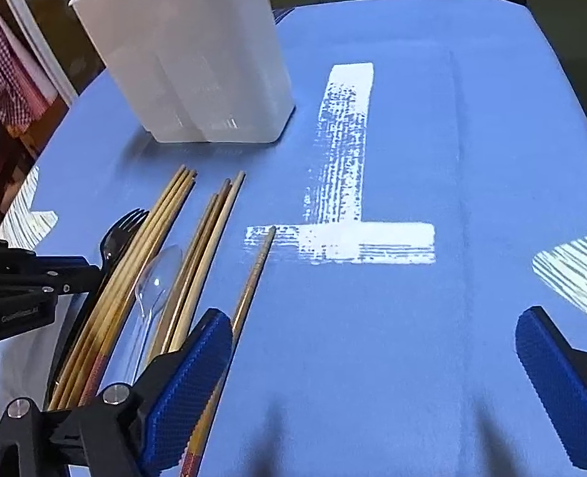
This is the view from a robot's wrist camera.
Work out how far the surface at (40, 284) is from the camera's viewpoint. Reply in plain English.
It's about 187 mm away.
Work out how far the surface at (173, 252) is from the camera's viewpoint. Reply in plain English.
It's about 260 mm away.
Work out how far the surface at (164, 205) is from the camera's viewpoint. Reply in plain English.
It's about 284 mm away.
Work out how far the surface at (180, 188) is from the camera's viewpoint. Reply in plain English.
It's about 290 mm away.
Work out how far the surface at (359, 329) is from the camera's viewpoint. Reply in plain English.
It's about 196 mm away.
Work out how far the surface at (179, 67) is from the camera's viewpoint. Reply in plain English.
It's about 244 mm away.
